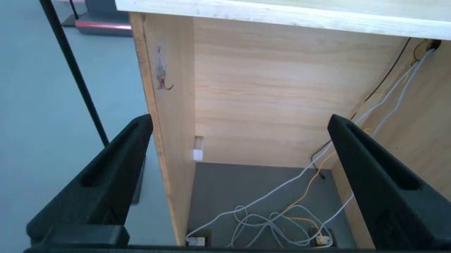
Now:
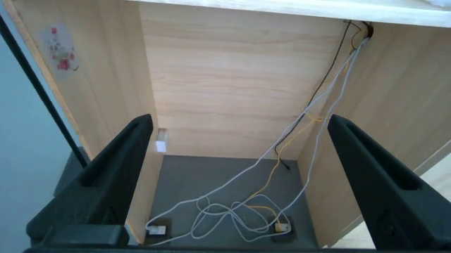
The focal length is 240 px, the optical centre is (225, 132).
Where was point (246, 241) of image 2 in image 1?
out of view
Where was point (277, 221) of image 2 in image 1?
[320, 234]
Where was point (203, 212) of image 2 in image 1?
[241, 223]
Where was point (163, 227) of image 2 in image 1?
[203, 238]
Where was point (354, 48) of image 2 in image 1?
[416, 59]
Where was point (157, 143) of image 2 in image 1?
[194, 151]
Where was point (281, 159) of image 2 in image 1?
[316, 168]
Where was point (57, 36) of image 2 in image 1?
[160, 55]
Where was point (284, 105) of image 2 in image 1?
[327, 115]
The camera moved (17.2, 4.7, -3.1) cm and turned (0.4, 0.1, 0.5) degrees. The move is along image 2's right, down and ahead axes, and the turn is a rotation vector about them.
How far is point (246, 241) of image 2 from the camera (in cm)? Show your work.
Same point in image 1: out of view, so can't triangulate
Estimated depth ≈ 101.5 cm
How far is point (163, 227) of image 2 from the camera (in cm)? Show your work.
Same point in image 1: (203, 238)
Lens distortion: small
Corrected for the turn = (203, 238) rotated by (-0.4, -0.1, -0.5) degrees = (203, 240)
Parallax in x = 203 − 163 = 40 px
Pixels from centre = 203 − 225 = -22 px
Depth = (focal length × move right − pixels from centre × move ahead) / parallax = (240 × 17.2 − (-22) × (-3.1)) / 40 = (4128 − 68.2) / 40 = 4059.8 / 40 = 101.5 cm
